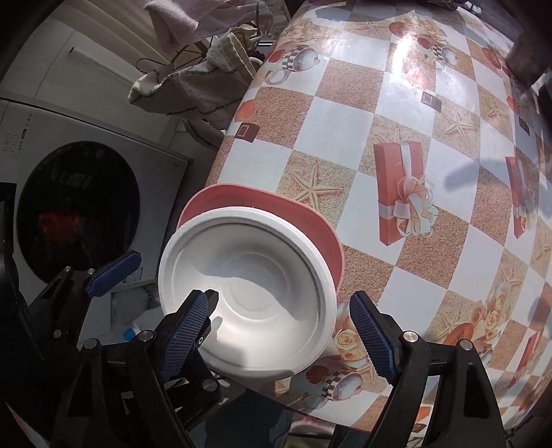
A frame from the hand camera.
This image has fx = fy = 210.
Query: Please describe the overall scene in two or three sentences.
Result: A white bowl rests on a pink dish at the edge of a table covered with a patterned, checkered cloth. A light-coloured appliance with a round dark door stands to the left, and pieces of fabric hang near the top. Black gripper parts are visible along the lower edge of the view.
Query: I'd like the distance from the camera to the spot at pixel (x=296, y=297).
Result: Depth: 15.5 centimetres.
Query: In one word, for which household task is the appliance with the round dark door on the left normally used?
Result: Laundry
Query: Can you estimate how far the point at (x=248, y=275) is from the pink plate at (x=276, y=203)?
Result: Looks like 6.5 centimetres.
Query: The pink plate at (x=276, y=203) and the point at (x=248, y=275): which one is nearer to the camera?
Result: The pink plate is nearer the lens.
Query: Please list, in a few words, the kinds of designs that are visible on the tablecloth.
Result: Starfish, gift boxes, roses and cups
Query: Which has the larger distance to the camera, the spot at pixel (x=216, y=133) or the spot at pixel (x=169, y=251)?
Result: The spot at pixel (x=216, y=133), it's more distant.
